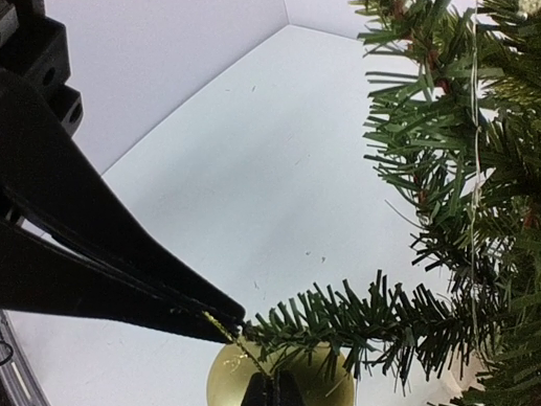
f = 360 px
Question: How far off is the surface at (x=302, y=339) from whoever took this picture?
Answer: 0.102 m

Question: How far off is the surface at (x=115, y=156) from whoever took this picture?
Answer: 0.522 m

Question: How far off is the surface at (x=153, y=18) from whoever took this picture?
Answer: 0.457 m

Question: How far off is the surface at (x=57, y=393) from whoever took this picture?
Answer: 0.321 m

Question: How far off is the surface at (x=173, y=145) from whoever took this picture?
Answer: 0.509 m

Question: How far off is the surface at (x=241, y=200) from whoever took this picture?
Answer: 0.422 m

